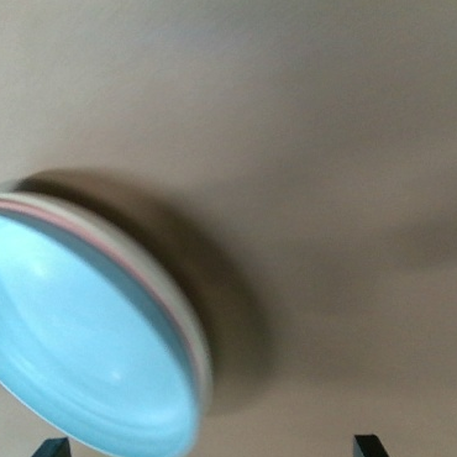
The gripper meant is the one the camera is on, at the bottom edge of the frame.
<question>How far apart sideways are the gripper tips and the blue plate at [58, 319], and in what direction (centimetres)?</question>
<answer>11.3 cm to the left</answer>
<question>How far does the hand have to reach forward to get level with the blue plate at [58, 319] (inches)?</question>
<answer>6.2 in</answer>
